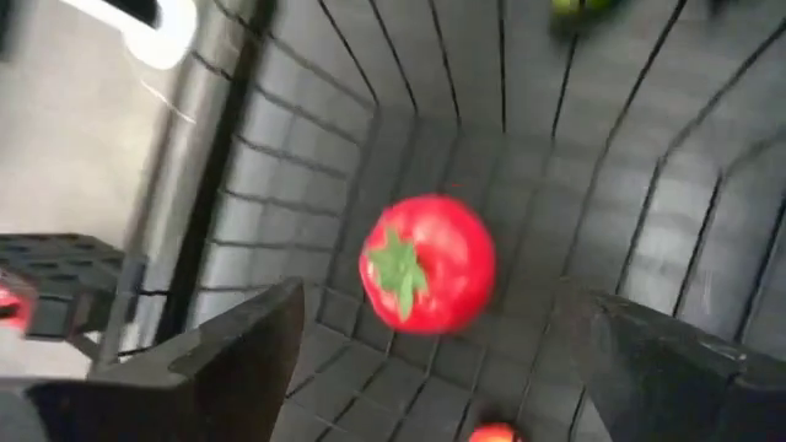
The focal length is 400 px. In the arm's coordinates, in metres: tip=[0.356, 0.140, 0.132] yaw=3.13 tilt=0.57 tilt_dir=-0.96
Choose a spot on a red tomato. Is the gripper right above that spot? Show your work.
Red tomato: pixel (429, 263)
Going straight down, the gripper lands at: (480, 283)
Error right in the image ≈ -0.020 m
Error up in the image ≈ 0.009 m
Image right, in the arm's axes = (cos(yaw), sin(yaw)) = (cos(3.13), sin(3.13)) = (-1.000, 0.012)
Image up, in the arm's axes = (-sin(yaw), cos(yaw)) = (-0.012, -1.000)
Move = error right * image right + error up * image up = -0.020 * (-1.000, 0.012) + 0.009 * (-0.012, -1.000) = (0.020, -0.009) m
Goal = tip + move = (0.356, 0.140) + (0.020, -0.009) = (0.376, 0.131) m
Distance to move = sqrt(0.020^2 + (-0.009)^2) = 0.022 m
Lined up (within 0.02 m)? 0.022 >= 0.02, so no
